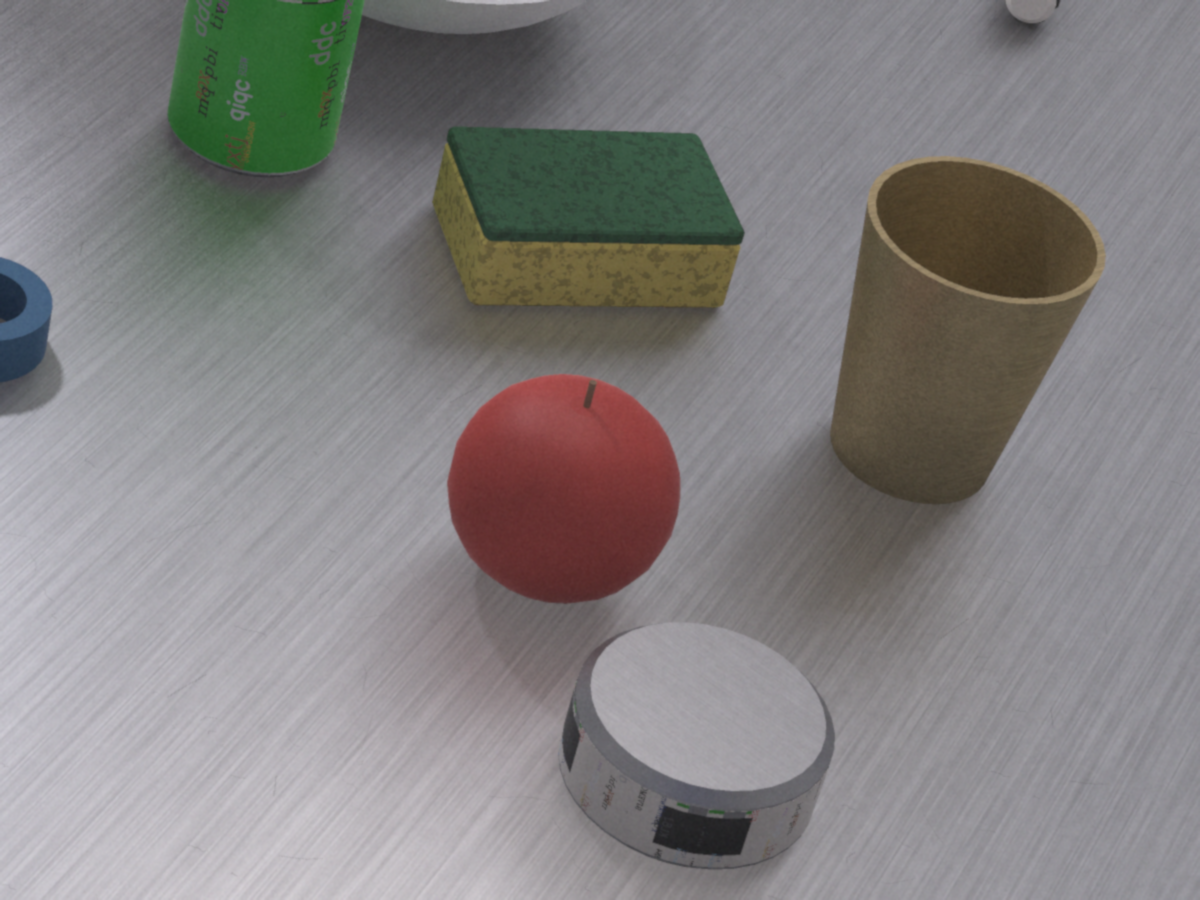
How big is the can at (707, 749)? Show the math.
Actual size ≈ 8.3 cm
Edges: (570, 704), (821, 787)
Size in the image = √((821 - 570)² + (787 - 704)²) = 264 px
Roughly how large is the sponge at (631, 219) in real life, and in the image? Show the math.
Actual size ≈ 11.6 cm
Edges: (437, 214), (740, 223)
Size in the image = √((740 - 437)² + (223 - 214)²) = 303 px
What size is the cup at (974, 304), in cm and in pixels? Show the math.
Actual size ≈ 12.5 cm
Edges: (942, 503), (997, 164)
Size in the image = √((997 - 942)² + (503 - 164)²) = 343 px
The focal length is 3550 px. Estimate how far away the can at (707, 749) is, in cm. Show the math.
Depth = focal length × actual size / size in the image = 3550 × 8.3 / 264 = 111.6 cm
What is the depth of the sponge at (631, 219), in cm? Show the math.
Depth = focal length × actual size / size in the image = 3550 × 11.6 / 303 = 135.9 cm
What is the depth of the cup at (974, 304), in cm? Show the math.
Depth = focal length × actual size / size in the image = 3550 × 12.5 / 343 = 129.4 cm
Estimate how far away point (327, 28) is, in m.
1.323
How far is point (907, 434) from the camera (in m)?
1.270
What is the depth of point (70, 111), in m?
1.369
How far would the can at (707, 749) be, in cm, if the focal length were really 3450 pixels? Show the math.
Depth = focal length × actual size / size in the image = 3450 × 8.3 / 264 = 108.5 cm
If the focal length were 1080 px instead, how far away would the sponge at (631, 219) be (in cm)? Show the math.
Depth = focal length × actual size / size in the image = 1080 × 11.6 / 303 = 41.3 cm
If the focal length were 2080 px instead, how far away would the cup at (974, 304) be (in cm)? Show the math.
Depth = focal length × actual size / size in the image = 2080 × 12.5 / 343 = 75.8 cm
